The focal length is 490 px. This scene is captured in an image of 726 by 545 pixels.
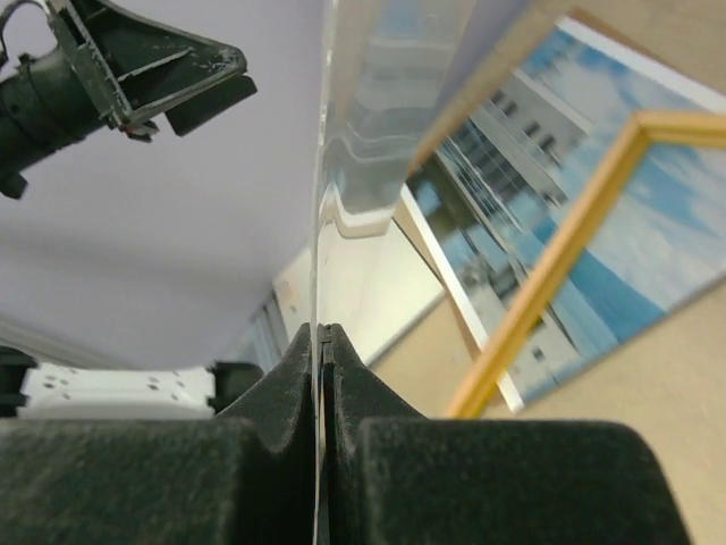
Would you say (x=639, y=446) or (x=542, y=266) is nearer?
(x=639, y=446)

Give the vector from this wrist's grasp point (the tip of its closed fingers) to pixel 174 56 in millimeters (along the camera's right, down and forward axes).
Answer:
(-104, -152, 149)

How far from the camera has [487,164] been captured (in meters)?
0.620

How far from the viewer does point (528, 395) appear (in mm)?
445

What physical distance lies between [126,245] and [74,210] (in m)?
0.089

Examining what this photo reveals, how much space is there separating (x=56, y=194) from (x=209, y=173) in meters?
0.216

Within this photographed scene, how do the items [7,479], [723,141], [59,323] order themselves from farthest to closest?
[59,323] > [723,141] > [7,479]

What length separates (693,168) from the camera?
0.430 meters

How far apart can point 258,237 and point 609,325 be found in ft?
1.814

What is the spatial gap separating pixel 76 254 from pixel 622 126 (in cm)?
73.2

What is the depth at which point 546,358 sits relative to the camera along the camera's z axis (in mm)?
449

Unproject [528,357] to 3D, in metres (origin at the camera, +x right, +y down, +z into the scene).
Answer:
(0.150, 0.078, 0.461)

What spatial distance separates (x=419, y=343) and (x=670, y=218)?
27.3 centimetres

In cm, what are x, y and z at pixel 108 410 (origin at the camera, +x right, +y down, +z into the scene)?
(-27.1, 14.6, 50.0)

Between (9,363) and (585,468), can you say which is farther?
(9,363)

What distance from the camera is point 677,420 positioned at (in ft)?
1.182

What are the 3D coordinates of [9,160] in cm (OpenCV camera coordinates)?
(-25.1, -8.0, 33.0)

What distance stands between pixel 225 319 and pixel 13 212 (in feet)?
1.203

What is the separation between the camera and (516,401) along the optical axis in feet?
1.479

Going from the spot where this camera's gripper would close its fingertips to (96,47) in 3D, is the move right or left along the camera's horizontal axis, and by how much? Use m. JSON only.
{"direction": "left", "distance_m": 0.147}

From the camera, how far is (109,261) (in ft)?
2.431

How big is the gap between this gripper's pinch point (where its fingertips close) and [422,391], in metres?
0.413

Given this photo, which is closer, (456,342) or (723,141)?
(723,141)

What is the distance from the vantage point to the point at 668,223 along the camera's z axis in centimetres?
42.4

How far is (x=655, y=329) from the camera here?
0.398 m

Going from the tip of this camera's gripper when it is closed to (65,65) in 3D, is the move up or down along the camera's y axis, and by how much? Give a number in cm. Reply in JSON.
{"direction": "up", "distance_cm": 15.2}

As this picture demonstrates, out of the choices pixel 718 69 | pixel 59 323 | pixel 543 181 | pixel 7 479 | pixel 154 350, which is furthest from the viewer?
pixel 154 350
